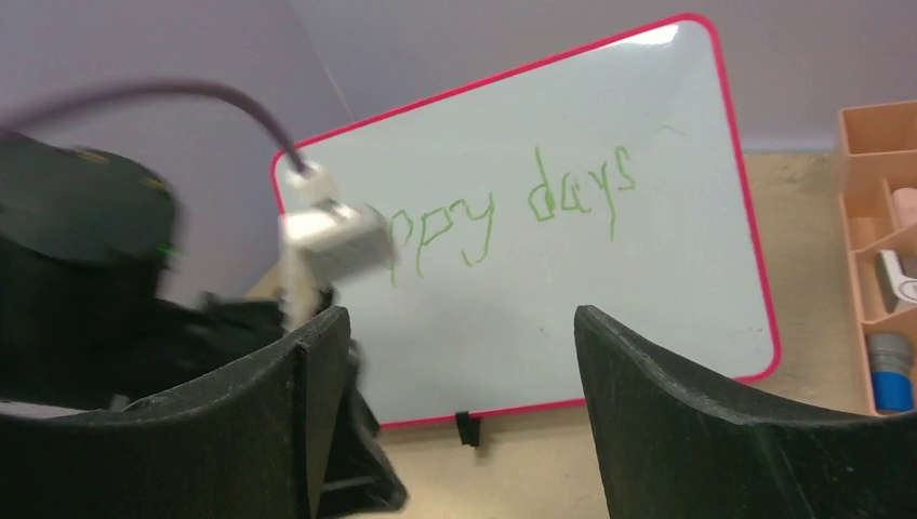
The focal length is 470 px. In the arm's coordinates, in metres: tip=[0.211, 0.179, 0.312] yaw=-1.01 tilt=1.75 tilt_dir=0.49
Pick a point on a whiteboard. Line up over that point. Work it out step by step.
Whiteboard: at (555, 183)
Spot straight below the gripper: below the image
Error right in the image ≈ 0.039 m
Error up in the image ≈ 0.250 m
Image right, in the arm's axes = (cos(yaw), sin(yaw)) = (cos(-1.01), sin(-1.01)) = (0.532, -0.847)
Image up, in the arm's axes = (-sin(yaw), cos(yaw)) = (0.847, 0.532)
Move = error right × image right + error up × image up = 0.039 × (0.532, -0.847) + 0.250 × (0.847, 0.532) = (0.232, 0.100) m
Target = tip + move = (0.211, 0.179) + (0.232, 0.100) = (0.443, 0.279) m
Length of the move = √(0.232² + 0.100²) = 0.253 m
Lined up to begin with (within 0.02 m)? 0.253 ≥ 0.02, so no
